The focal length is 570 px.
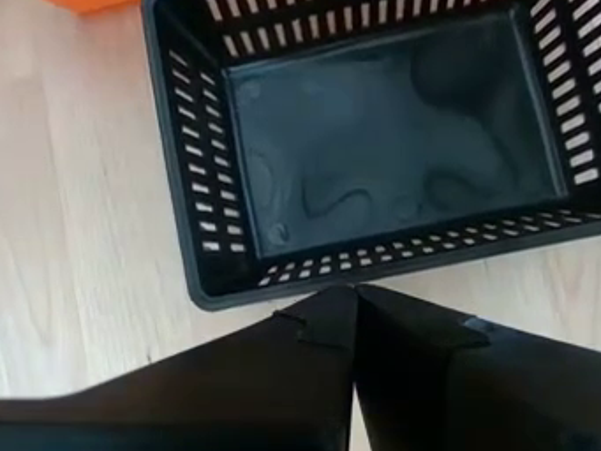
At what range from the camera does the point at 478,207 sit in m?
0.22

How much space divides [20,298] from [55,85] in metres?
0.09

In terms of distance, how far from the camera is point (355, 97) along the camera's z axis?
234 mm

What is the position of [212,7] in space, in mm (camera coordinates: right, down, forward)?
(-31, -77, 199)

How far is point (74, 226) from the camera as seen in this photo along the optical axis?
0.798 ft

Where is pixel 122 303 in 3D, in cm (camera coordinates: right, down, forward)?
(-7.4, 3.2, 23.7)

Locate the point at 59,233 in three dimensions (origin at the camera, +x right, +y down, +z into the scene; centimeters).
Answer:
(-10.3, 0.3, 24.4)

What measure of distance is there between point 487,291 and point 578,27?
10.2 cm

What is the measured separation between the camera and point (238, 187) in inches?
9.02

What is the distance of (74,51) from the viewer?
25.2cm

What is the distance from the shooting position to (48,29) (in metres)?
0.25

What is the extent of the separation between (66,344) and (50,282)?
2.7cm

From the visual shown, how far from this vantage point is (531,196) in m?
0.22

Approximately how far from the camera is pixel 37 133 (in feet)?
0.82

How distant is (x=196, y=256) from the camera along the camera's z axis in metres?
0.18

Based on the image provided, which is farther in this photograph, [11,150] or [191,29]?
[11,150]

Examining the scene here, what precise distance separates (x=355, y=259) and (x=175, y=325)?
8.5 centimetres

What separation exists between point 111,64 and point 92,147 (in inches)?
1.49

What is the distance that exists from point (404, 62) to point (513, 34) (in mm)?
46

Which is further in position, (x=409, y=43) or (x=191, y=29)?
(x=409, y=43)
